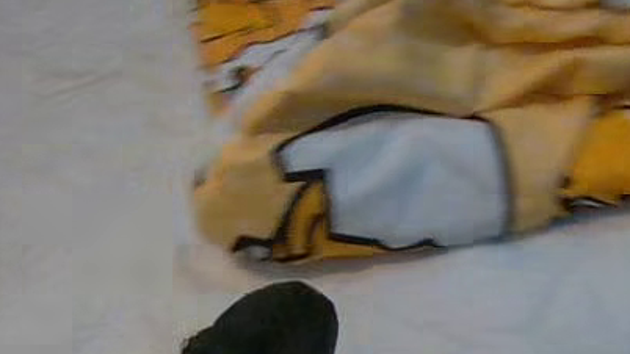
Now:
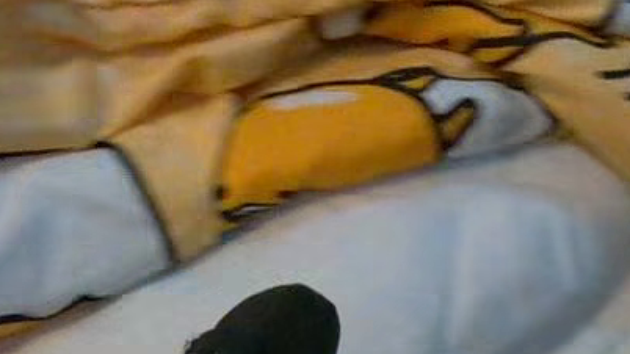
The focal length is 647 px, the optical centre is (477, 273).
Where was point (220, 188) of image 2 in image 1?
[567, 178]
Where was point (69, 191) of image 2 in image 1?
[444, 149]
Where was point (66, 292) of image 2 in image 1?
[417, 232]
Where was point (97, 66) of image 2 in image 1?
[484, 52]
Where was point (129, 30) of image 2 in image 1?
[523, 27]
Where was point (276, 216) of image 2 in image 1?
[606, 216]
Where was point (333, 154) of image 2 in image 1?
out of view
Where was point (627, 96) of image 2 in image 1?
out of view
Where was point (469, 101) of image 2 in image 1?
out of view
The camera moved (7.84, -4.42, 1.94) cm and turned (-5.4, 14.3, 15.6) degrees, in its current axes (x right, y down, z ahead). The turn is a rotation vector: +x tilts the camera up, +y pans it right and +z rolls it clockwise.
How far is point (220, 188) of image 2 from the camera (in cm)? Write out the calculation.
In image 1: (567, 178)
Lens distortion: small
Without the rotation = (567, 178) rotated by (5.4, -14.3, -15.6) degrees = (369, 116)
Disparity in x = 369 − 220 = 149 px
Pixels from centre = 369 − 477 = -108 px
Depth = (focal length × move right − pixels from centre × move ahead) ÷ disparity = (647 × 7.84 − (-108) × 1.94) ÷ 149 = (5072.48 − (-209.52)) ÷ 149 = 5282 ÷ 149 = 35.4 cm
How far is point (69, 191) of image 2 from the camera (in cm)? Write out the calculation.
In image 1: (444, 149)
Lens distortion: small
Without the rotation = (444, 149) rotated by (5.4, -14.3, -15.6) degrees = (231, 114)
Disparity in x = 231 − 69 = 162 px
Pixels from centre = 231 − 477 = -246 px
Depth = (focal length × move right − pixels from centre × move ahead) ÷ disparity = (647 × 7.84 − (-246) × 1.94) ÷ 162 = (5072.48 − (-477.24)) ÷ 162 = 5549.72 ÷ 162 = 34.3 cm
